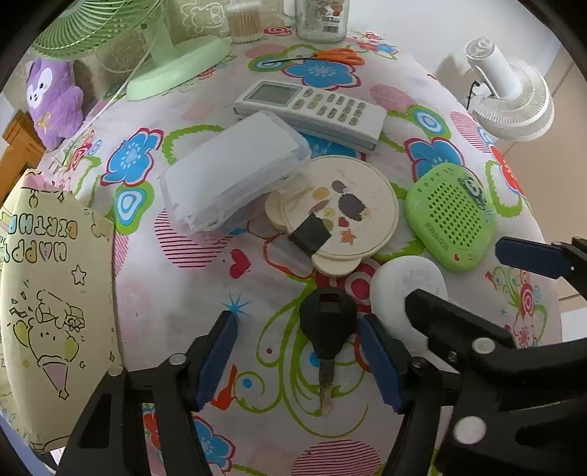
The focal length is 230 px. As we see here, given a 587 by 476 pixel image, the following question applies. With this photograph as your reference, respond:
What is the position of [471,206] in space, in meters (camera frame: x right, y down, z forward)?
(0.136, -0.028, 0.134)

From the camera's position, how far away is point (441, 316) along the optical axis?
66 mm

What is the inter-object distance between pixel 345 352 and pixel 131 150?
25.4 cm

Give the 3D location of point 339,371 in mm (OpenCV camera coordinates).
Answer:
(25, 72, 107)

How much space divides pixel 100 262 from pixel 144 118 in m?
0.177

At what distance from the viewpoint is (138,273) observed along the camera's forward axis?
5.11 inches

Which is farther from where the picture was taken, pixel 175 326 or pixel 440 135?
pixel 440 135

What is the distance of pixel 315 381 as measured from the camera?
10.6 centimetres

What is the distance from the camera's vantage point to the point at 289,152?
0.112 meters

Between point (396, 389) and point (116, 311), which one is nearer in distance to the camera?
point (396, 389)

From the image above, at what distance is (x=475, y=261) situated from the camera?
118 millimetres

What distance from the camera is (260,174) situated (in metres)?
0.111

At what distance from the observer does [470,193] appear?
13.8 centimetres

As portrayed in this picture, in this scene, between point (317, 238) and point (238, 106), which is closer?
point (317, 238)

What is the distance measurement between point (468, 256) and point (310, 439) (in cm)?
15.3

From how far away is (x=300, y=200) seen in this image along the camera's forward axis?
0.135 metres

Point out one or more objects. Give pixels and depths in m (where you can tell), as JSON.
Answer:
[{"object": "round cream lid", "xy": [341, 216], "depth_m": 0.130}, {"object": "yellow gift bag", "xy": [46, 275]}, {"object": "flowered tablecloth", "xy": [175, 293], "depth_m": 0.125}, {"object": "black-headed key", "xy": [326, 323], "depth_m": 0.111}, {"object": "green fan", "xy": [175, 68]}, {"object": "jar", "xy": [319, 17]}]

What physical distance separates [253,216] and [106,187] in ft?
0.524
